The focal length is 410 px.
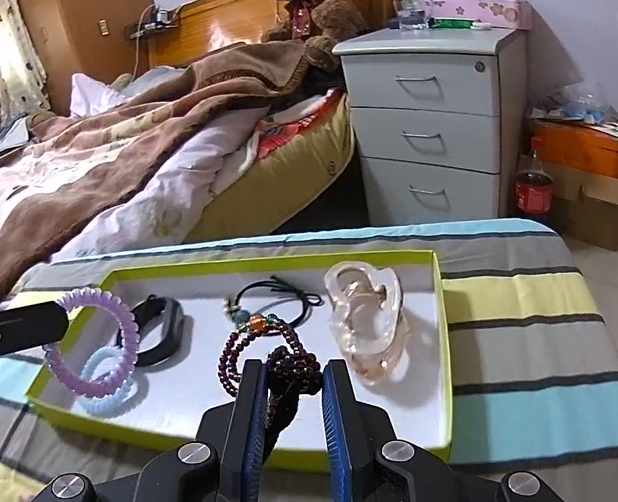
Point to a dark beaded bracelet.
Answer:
(279,355)

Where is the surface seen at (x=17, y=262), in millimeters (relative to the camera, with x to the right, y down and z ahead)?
(-495, 14, 576)

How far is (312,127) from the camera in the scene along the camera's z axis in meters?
0.995

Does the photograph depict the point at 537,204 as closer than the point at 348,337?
No

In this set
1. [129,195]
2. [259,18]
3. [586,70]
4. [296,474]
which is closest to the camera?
[296,474]

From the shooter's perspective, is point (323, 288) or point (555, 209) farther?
point (555, 209)

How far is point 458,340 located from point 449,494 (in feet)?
0.676

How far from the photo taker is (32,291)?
0.416m

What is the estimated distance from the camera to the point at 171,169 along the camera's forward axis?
2.385 ft

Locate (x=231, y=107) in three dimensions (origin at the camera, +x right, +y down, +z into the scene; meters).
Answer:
(-0.177, -0.336, 0.912)

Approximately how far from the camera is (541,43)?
38.48 inches

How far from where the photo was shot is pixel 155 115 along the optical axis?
109.9 cm

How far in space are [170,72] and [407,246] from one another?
5.820 feet

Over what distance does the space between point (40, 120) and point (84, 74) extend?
0.500 meters

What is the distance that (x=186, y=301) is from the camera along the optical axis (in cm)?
33.7

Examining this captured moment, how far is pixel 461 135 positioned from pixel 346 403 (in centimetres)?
90.4

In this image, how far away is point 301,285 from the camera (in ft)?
1.029

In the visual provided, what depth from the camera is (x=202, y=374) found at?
26.7 cm
